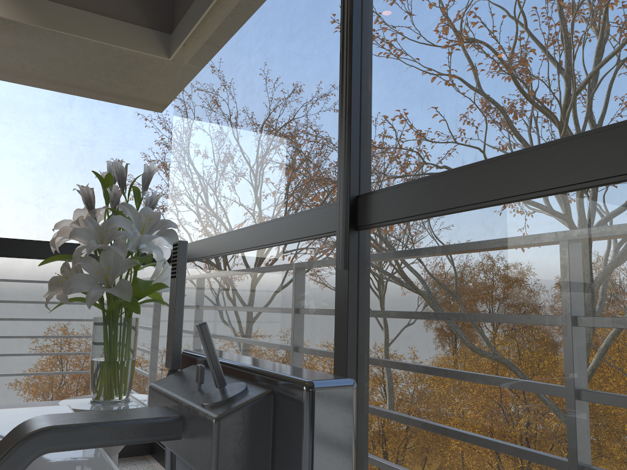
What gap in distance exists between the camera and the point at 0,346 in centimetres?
441

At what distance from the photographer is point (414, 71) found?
3021 millimetres

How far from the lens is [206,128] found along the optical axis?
4626 millimetres

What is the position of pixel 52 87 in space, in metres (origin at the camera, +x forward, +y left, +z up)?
(8.22, 3.94, 2.16)

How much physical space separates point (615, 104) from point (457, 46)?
2.72 ft

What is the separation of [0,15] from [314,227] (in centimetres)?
218

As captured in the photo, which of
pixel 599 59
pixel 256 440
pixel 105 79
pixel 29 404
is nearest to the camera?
pixel 256 440

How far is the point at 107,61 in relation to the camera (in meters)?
8.43

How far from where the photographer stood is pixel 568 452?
10.9 feet

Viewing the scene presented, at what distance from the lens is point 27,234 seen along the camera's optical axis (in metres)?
4.81

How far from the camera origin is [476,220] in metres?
2.66

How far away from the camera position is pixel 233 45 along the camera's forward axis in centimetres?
434

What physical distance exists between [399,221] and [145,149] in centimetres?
486

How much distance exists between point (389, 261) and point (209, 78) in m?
8.45

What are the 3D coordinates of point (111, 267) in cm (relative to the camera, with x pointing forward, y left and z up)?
(162, 60, -11)

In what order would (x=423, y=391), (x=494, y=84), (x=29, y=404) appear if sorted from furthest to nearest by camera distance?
(x=423, y=391), (x=29, y=404), (x=494, y=84)

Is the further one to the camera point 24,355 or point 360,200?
point 24,355

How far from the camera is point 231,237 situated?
2163mm

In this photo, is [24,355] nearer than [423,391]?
Yes

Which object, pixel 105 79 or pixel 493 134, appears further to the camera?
pixel 105 79

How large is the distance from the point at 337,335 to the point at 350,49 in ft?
2.55

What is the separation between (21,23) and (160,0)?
18.3 feet

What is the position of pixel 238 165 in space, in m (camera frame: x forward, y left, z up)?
(4.06, 0.56, 0.48)
